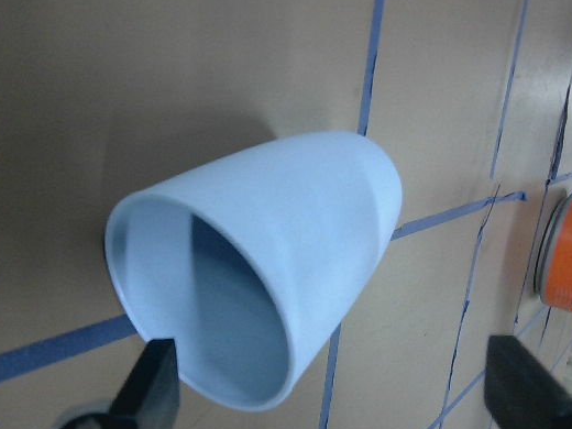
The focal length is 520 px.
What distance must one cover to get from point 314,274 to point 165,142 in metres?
0.080

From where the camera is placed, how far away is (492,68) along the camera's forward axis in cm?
41.8

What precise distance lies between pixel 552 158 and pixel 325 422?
0.487 m

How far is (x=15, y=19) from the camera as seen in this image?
0.467 ft

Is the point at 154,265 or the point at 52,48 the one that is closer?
the point at 52,48

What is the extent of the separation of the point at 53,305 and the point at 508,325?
25.64 inches

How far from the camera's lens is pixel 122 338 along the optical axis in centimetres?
19.5

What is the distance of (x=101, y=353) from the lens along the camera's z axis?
0.189 metres

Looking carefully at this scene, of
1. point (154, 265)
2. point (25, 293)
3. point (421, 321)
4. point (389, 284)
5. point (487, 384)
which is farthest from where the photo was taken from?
point (421, 321)

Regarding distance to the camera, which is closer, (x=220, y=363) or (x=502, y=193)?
(x=220, y=363)

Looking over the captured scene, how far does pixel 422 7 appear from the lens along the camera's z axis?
0.309 meters

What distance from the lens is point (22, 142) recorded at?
0.151 m

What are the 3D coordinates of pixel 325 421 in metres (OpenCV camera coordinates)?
(0.026, 0.138, 0.340)

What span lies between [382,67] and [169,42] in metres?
0.147

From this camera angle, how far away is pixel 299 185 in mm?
158

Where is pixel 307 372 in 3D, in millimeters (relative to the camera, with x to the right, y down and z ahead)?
(13, 95, 307)

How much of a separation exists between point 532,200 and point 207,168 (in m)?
0.564

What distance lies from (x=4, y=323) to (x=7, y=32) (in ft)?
0.282

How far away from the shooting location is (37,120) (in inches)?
6.02

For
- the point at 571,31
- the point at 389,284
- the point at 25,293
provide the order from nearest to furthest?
the point at 25,293 < the point at 389,284 < the point at 571,31

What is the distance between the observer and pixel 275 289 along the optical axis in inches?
5.27

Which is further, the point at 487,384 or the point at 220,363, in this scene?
the point at 220,363

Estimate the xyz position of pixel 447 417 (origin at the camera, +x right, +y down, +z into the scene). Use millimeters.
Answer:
(177, 223, 558)
